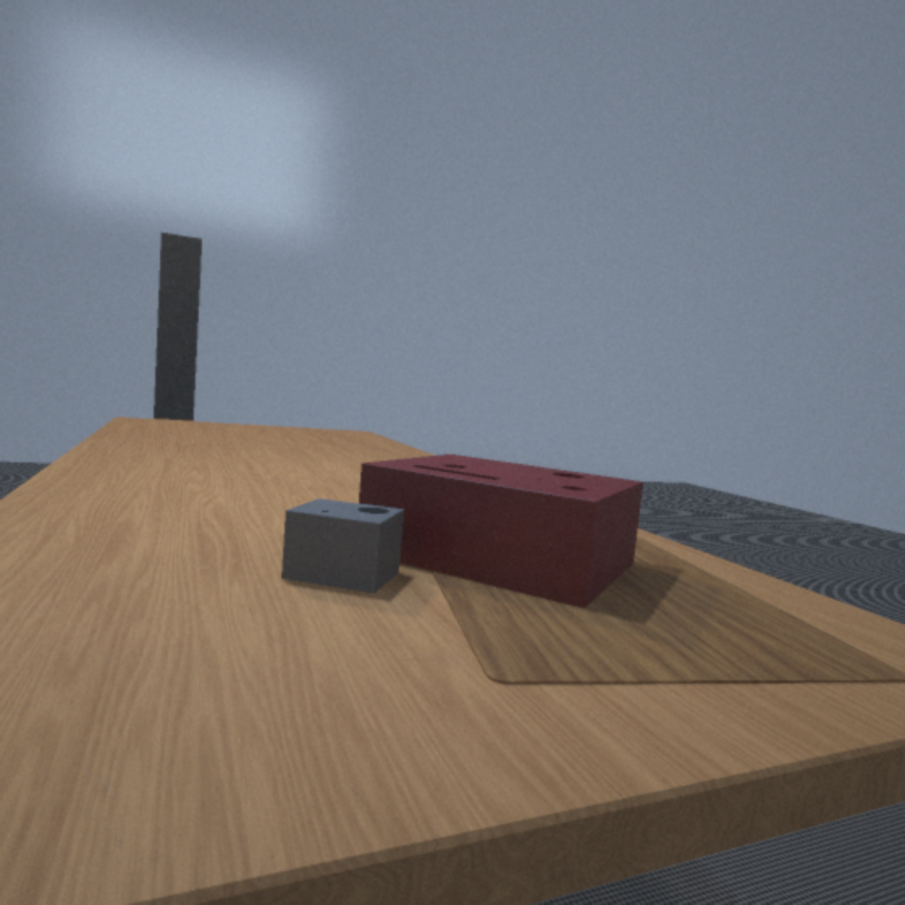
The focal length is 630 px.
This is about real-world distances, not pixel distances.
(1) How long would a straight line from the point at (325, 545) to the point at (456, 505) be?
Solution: 3.5 inches.
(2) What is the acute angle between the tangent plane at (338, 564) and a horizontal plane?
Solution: 90°.
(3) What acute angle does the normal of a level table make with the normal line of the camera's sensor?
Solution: 84°.
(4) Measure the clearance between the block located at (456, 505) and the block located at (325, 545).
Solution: 0.6 inches.
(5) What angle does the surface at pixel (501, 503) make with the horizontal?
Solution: 90°.
